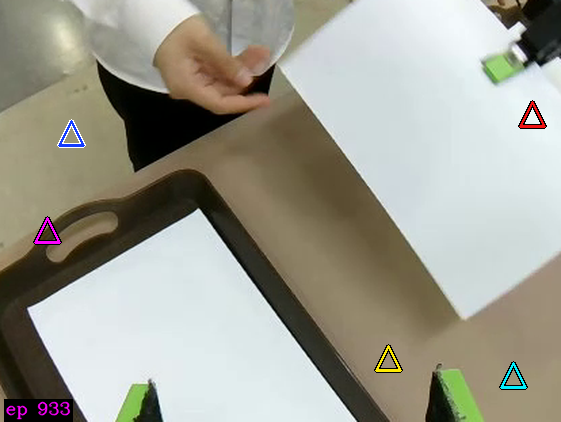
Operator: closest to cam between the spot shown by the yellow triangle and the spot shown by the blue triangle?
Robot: The spot shown by the yellow triangle
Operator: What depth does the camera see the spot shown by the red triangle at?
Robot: Approximately 403 millimeters
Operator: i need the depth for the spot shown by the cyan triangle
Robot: Approximately 482 millimeters
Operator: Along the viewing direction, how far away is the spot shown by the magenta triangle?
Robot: Approximately 463 millimeters
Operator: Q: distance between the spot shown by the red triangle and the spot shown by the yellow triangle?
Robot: Approximately 277 millimeters
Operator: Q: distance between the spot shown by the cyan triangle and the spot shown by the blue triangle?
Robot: Approximately 1500 millimeters
